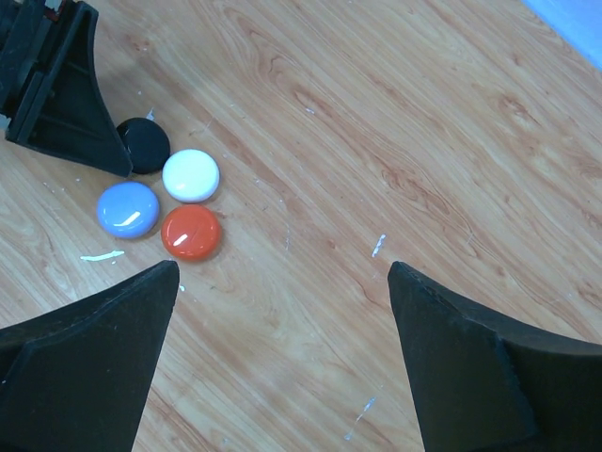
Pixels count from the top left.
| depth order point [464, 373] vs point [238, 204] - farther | point [238, 204] |
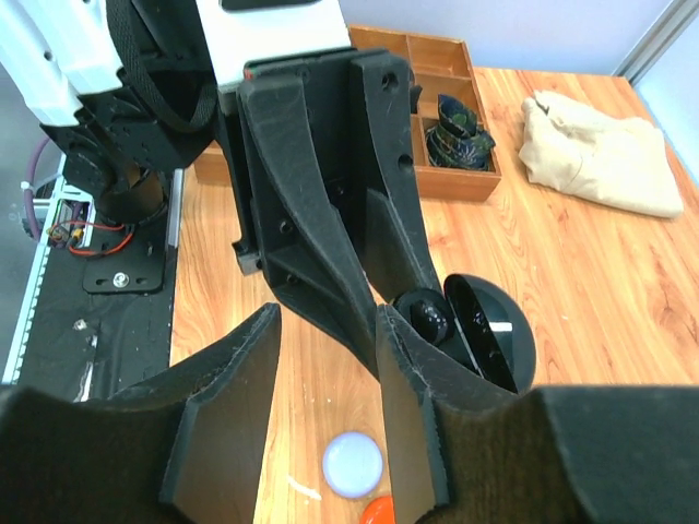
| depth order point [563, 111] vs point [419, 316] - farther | point [563, 111] |
